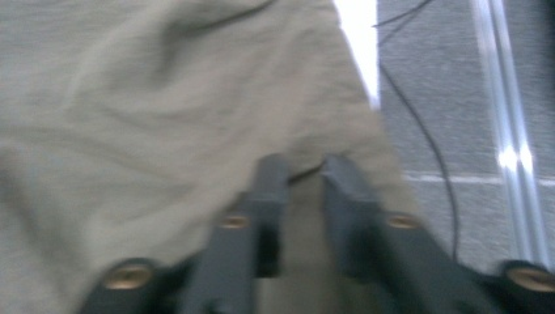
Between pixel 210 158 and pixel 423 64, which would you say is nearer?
pixel 210 158

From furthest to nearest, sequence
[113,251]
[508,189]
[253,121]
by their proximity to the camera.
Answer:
[508,189] > [253,121] > [113,251]

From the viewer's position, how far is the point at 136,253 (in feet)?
0.34

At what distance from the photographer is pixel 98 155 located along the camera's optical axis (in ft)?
0.40

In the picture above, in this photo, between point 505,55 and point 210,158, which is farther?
point 505,55

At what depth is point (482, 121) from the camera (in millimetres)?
836

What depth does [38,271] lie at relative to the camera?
0.344 ft

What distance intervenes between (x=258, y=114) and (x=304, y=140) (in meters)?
0.03

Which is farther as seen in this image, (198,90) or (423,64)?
(423,64)

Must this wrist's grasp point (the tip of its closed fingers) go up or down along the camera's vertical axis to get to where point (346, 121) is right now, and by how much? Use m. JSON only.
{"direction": "up", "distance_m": 0.022}

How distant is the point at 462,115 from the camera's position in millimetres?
840

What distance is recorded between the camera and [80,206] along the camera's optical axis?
113 millimetres

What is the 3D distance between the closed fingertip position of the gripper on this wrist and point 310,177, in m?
0.005

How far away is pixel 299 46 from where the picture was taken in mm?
137

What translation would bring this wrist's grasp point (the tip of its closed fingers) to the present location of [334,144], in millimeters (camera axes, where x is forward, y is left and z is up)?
(3, -14, 12)

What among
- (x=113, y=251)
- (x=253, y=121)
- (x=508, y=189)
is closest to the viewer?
(x=113, y=251)

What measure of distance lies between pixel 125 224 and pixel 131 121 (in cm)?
4.6

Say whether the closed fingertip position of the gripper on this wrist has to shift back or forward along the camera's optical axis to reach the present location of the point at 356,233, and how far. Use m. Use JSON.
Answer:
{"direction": "back", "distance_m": 0.035}

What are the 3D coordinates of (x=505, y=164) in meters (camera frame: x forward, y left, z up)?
(0.810, -0.656, -0.021)

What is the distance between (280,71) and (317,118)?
0.106ft

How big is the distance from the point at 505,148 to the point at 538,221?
0.21 metres

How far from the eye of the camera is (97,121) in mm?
125

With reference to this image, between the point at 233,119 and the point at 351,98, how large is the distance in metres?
0.05

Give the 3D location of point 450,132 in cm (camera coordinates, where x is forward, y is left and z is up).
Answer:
(83.2, -51.1, 7.1)

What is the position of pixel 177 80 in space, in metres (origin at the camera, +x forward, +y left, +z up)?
(0.135, 0.048, 0.037)

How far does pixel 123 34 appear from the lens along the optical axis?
13.5cm

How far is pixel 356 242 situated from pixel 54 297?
0.11m
